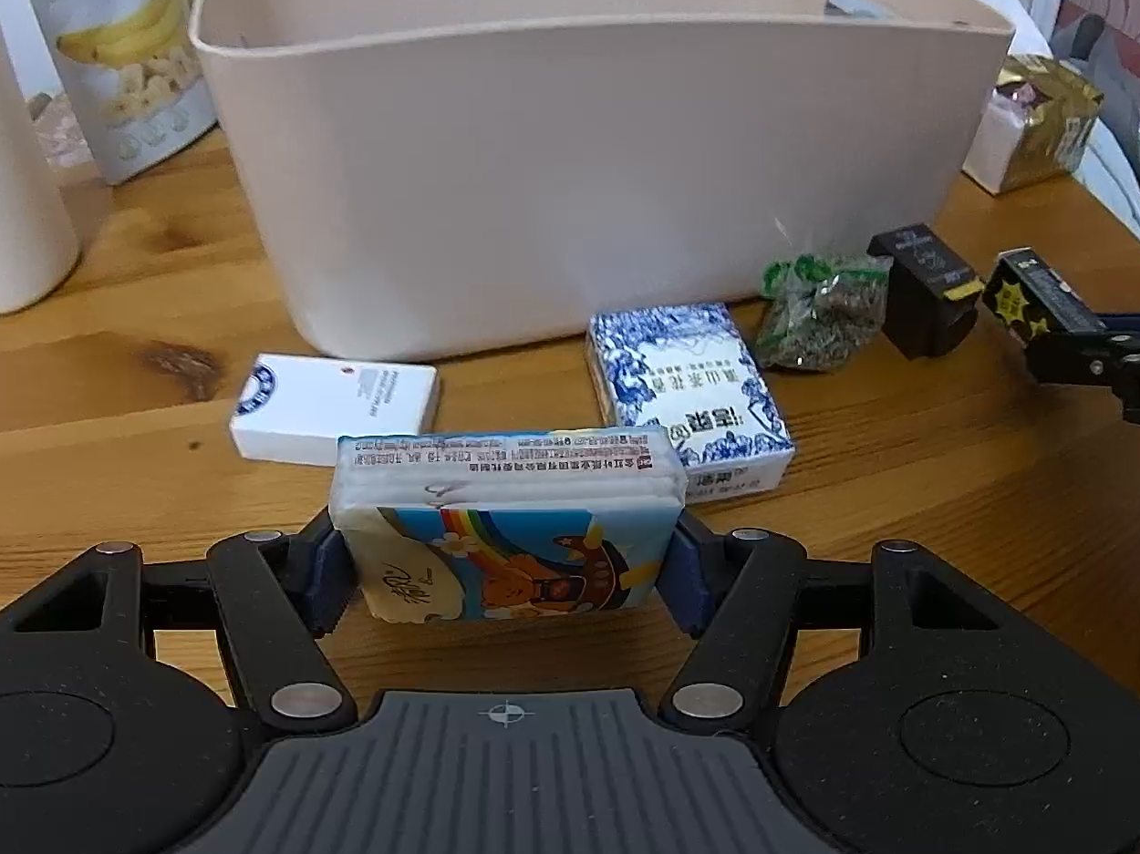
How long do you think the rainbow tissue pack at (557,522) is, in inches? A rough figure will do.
2 inches
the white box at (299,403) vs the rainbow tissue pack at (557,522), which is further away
the white box
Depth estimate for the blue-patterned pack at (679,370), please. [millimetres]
197 millimetres
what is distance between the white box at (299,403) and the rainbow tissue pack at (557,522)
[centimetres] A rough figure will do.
11 centimetres
